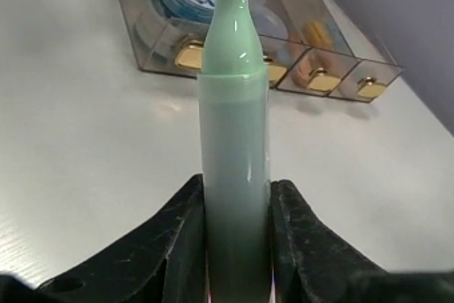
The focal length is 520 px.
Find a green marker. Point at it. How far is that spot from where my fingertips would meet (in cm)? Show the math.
Where the fingertips would meet: at (242, 188), depth ≈ 14.9 cm
Green marker: at (234, 76), depth ≈ 11.1 cm
Ahead = object depth - fingertip depth = 11.1 - 14.9 = -3.8 cm
Right of the fingertips ≈ 0.0 cm
Down from the fingertips ≈ -2.8 cm
Straight-line distance = √(ahead² + right² + down²) = √((-3.8)² + 0.0² + (-2.8)²) = 4.7 cm
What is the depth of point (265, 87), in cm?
11.7
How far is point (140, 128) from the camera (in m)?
0.417
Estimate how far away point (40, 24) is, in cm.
42.7
